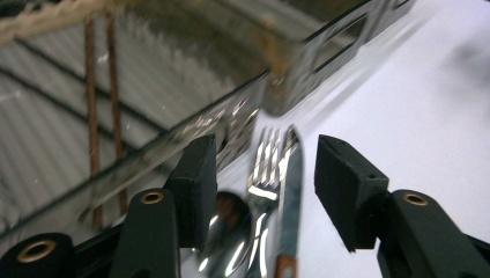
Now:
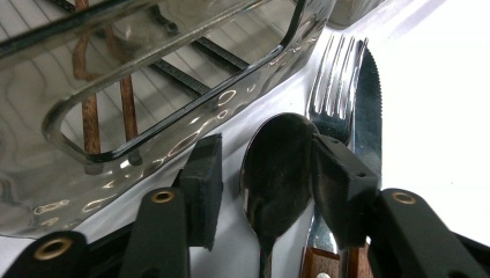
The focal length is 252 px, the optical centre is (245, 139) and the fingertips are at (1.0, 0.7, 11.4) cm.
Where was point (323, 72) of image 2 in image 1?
[260, 156]
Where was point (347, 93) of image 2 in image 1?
[278, 169]
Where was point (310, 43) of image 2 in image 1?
[251, 129]
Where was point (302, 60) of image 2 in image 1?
[246, 145]
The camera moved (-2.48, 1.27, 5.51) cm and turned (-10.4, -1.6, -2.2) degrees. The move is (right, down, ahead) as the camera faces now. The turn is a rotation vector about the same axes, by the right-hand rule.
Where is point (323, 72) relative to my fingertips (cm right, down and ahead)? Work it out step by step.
Same point in image 1: (260, 156)
Lens distortion: small
With the camera's turn undone = (260, 156) rotated by (10.4, 1.6, 2.2) degrees = (267, 111)
Parallax in x = 267 - 323 = -56 px
Pixels from centre = 267 - 245 = 22 px
Depth = (focal length × move right - pixels from centre × move ahead) / parallax = (252 × (-2.48) - 22 × 5.51) / (-56) = (-624.96 - 121.22) / (-56) = -746.18 / (-56) = 13.3 cm
Right of the camera = (x - centre x) × depth / focal length = (323 - 245) × 13.3 / 252 = 4.1 cm
Down from the camera = (y - centre y) × depth / focal length = (72 - 139) × 13.3 / 252 = -3.5 cm
From the fingertips = (right, down, depth) - fingertips = (4.1, -3.5, 13.3) - (1.0, 0.7, 11.4) = (3.1, -4.2, 1.9) cm
Between the fingers? no
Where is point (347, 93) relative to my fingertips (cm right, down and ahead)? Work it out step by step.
Same point in image 1: (278, 169)
Lens distortion: small
With the camera's turn undone = (278, 169) rotated by (10.4, 1.6, 2.2) degrees = (285, 125)
Parallax in x = 285 - 347 = -62 px
Pixels from centre = 285 - 245 = 40 px
Depth = (focal length × move right - pixels from centre × move ahead) / parallax = (252 × (-2.48) - 40 × 5.51) / (-62) = (-624.96 - 220.4) / (-62) = -845.36 / (-62) = 13.6 cm
Right of the camera = (x - centre x) × depth / focal length = (347 - 245) × 13.6 / 252 = 5.5 cm
Down from the camera = (y - centre y) × depth / focal length = (93 - 139) × 13.6 / 252 = -2.5 cm
From the fingertips = (right, down, depth) - fingertips = (5.5, -2.5, 13.6) - (1.0, 0.7, 11.4) = (4.5, -3.2, 2.2) cm
Between the fingers? no
